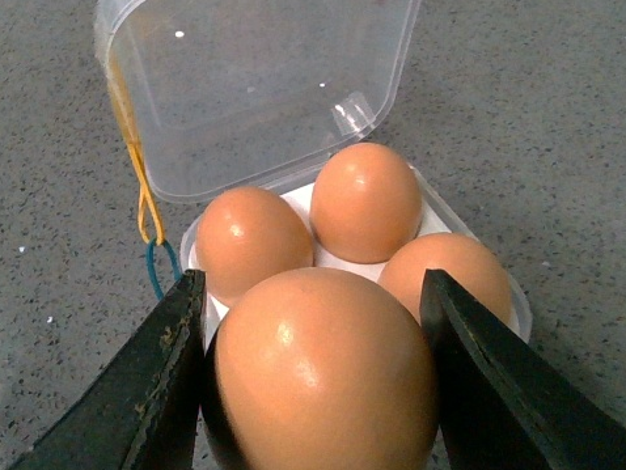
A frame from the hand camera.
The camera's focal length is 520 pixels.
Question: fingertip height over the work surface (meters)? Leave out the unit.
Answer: 0.102

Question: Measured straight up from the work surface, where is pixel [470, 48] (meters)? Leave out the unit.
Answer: 0.000

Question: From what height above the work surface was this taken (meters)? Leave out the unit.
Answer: 0.191

